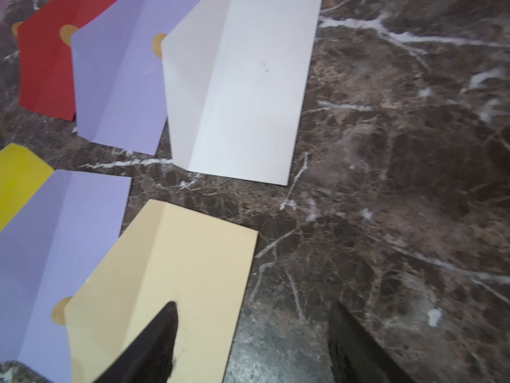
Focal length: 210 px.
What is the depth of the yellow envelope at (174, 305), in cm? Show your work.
Actual span ≈ 15.0 cm
Edges: (84, 284), (237, 321)
Apparent span = √((237 − 84)² + (321 − 284)²) = 157 px
Depth = focal length × actual span ÷ apparent span = 210 × 15.0 ÷ 157 = 20.1 cm
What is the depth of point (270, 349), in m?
0.17
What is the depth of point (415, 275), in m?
0.16
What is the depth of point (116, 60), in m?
0.30
